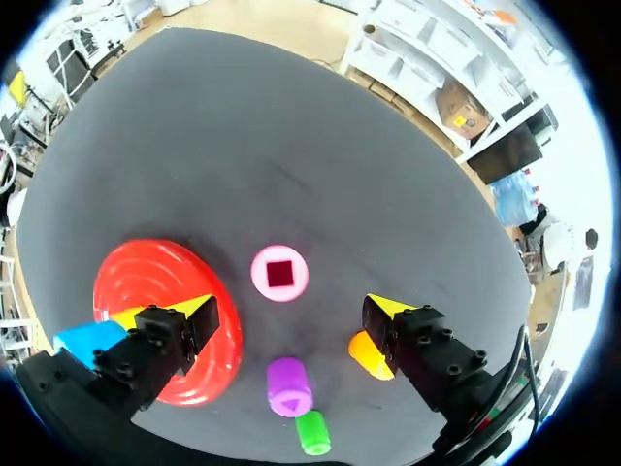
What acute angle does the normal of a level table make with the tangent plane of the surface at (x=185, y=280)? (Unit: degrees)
85 deg.
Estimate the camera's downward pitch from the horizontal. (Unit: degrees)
77 deg.
